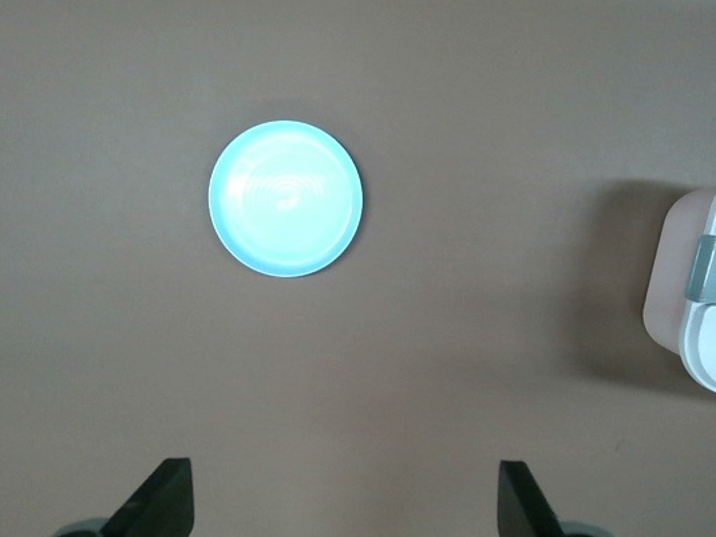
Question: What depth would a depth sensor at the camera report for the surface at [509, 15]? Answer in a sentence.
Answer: I'd estimate 0.615 metres.

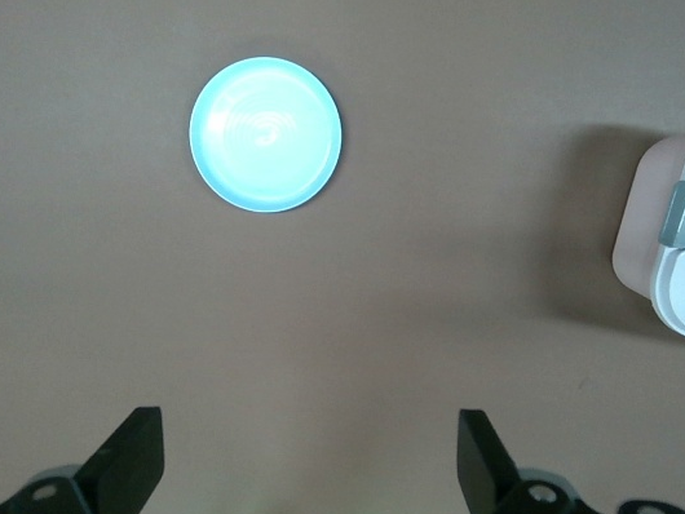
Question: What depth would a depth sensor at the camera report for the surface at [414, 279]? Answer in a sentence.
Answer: I'd estimate 0.653 metres.

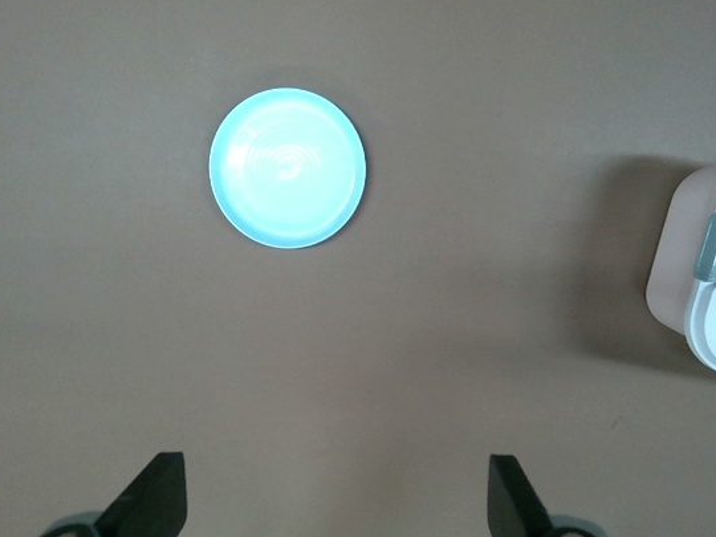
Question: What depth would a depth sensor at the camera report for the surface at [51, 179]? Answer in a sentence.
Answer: I'd estimate 0.640 metres.

